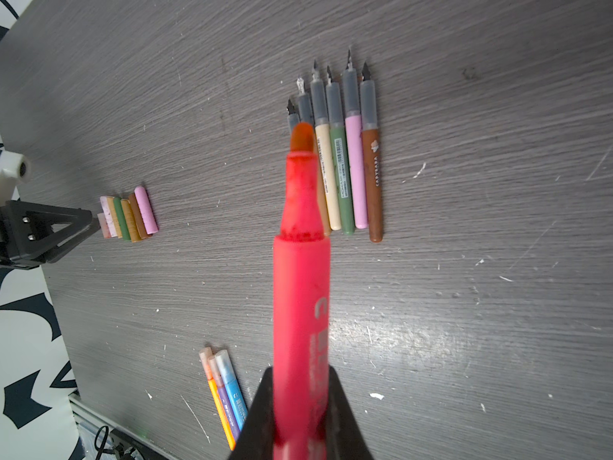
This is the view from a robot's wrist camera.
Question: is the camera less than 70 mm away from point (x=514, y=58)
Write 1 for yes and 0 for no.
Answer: 0

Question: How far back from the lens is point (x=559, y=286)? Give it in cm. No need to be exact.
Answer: 17 cm

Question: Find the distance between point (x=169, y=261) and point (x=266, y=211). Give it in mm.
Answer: 177 mm

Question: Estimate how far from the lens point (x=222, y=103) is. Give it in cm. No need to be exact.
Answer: 26 cm

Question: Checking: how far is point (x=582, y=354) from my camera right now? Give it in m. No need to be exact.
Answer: 0.17 m

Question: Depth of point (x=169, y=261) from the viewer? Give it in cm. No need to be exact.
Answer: 34 cm

